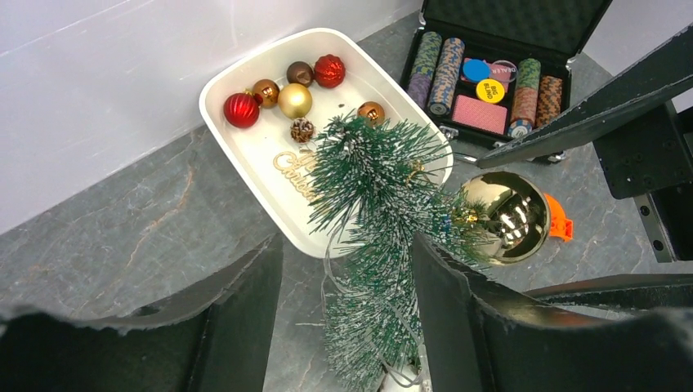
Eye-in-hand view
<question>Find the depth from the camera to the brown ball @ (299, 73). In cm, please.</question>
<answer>60.5cm</answer>
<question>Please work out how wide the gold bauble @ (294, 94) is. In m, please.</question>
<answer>0.055m</answer>
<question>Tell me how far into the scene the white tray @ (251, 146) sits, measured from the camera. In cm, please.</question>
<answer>59.4cm</answer>
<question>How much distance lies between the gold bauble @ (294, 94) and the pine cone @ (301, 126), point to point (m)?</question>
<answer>0.056m</answer>
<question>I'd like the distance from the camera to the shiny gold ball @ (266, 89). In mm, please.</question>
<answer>592mm</answer>
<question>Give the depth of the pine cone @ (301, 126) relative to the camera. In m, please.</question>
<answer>0.574m</answer>
